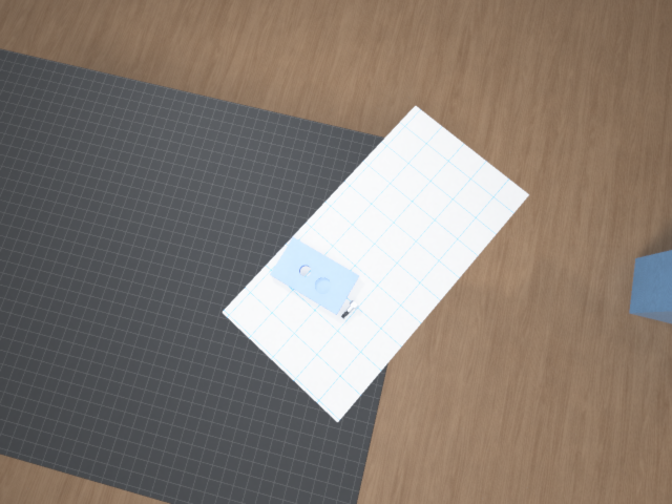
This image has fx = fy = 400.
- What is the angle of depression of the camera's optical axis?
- about 79 deg
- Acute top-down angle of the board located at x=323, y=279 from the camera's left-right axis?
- about 31 deg
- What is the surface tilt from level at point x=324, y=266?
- about 0 deg
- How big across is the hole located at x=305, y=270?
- about 22 mm
